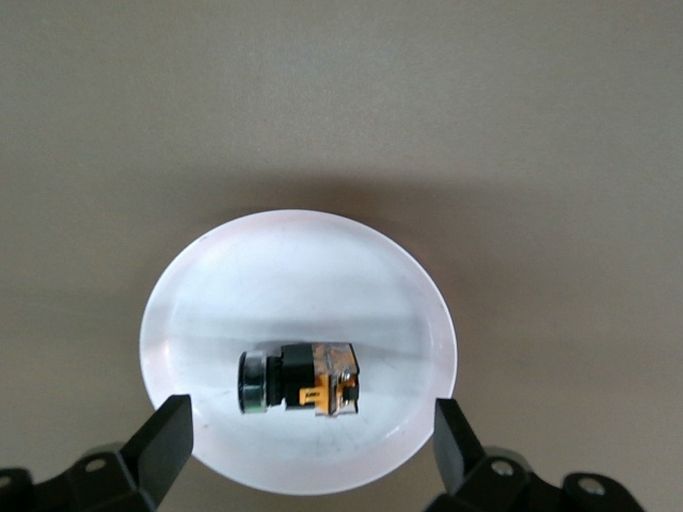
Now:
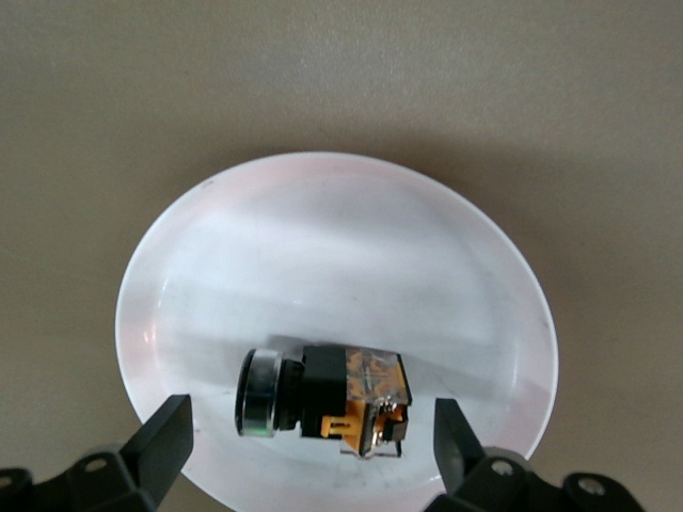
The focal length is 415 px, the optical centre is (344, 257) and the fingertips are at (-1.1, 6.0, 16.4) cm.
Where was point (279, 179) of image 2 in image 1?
[251, 230]
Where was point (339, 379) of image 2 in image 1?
[308, 362]
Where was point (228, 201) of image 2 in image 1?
[216, 248]
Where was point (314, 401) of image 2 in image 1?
[293, 380]
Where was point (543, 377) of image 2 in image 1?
[448, 343]
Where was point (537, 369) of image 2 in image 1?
[443, 339]
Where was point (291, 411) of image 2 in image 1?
[277, 389]
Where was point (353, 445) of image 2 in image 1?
[324, 408]
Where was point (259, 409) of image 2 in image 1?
[255, 392]
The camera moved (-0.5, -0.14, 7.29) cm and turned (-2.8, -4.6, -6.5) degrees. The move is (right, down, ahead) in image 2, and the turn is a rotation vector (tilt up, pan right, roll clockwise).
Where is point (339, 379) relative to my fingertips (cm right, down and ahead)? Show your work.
Same point in image 1: (308, 362)
Lens distortion: small
Corrected for the turn = (308, 362) rotated by (2.8, 4.6, 6.5) degrees = (331, 337)
Parallax in y = 337 - 379 = -42 px
Pixels from centre = 337 - 257 = 80 px
Depth = (focal length · move down - pixels from centre · move ahead) / parallax = (415 · (-0.14) - 80 · 7.29) / (-42) = (-58.1 - 583.2) / (-42) = -641.3 / (-42) = 15.3 cm
Right of the camera = (x - centre x) · depth / focal length = (339 - 344) · 15.3 / 415 = -0.2 cm
Down from the camera = (y - centre y) · depth / focal length = (379 - 257) · 15.3 / 415 = 4.5 cm
From the fingertips = (right, down, depth) - fingertips = (-0.2, 4.5, 15.3) - (-1.1, 6.0, 16.4) = (0.9, -1.5, -1.1) cm
Would the fingertips close on that exact spot? maybe
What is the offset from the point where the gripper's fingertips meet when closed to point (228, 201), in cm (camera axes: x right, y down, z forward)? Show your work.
Same point in image 1: (216, 248)
Lens distortion: small
Corrected for the turn = (216, 248) rotated by (2.8, 4.6, 6.5) degrees = (254, 216)
Parallax in x = 254 - 228 = 26 px
Pixels from centre = 254 - 344 = -90 px
Depth = (focal length · move right - pixels from centre · move ahead) / parallax = (415 · (-0.5) - (-90) · 7.29) / 26 = (-207.5 - (-656.1)) / 26 = 448.6 / 26 = 17.3 cm
Right of the camera = (x - centre x) · depth / focal length = (228 - 344) · 17.3 / 415 = -4.8 cm
Down from the camera = (y - centre y) · depth / focal length = (201 - 257) · 17.3 / 415 = -2.3 cm
From the fingertips = (right, down, depth) - fingertips = (-4.8, -2.3, 17.3) - (-1.1, 6.0, 16.4) = (-3.7, -8.3, 0.9) cm
Would the fingertips close on that exact spot? no
